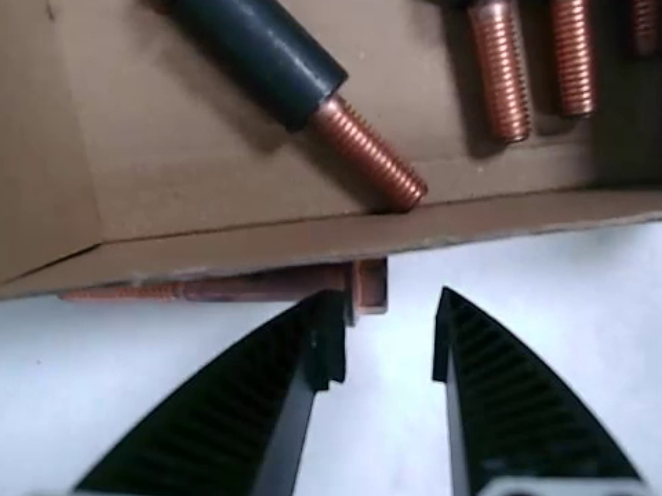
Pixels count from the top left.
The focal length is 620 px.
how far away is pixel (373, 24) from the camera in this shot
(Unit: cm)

14.4

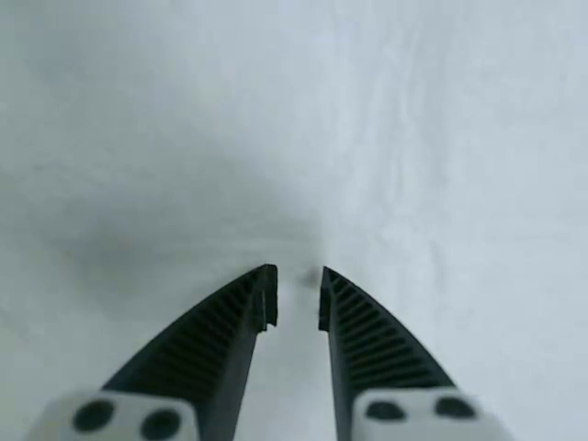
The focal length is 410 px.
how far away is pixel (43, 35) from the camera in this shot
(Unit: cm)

11.1

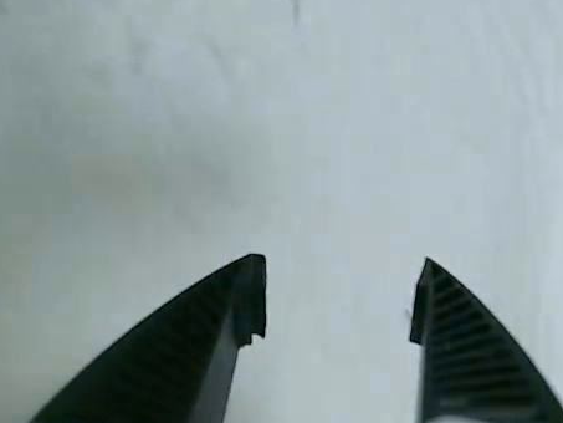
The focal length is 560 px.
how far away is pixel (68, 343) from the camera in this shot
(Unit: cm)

22.8

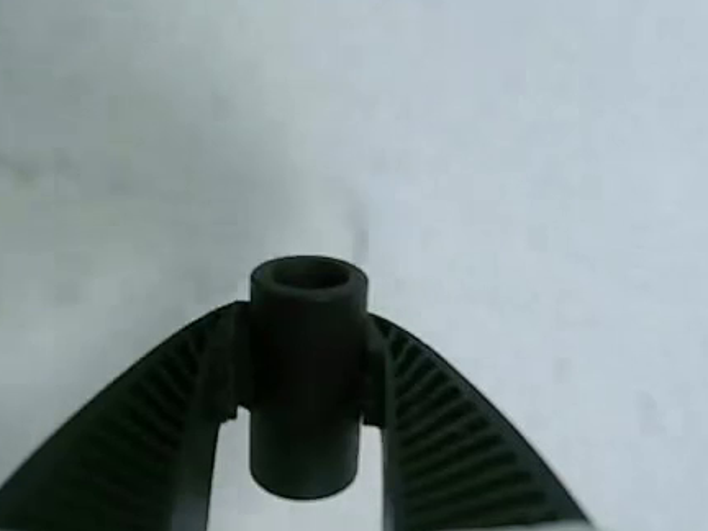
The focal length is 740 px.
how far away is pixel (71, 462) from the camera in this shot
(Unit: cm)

9.3

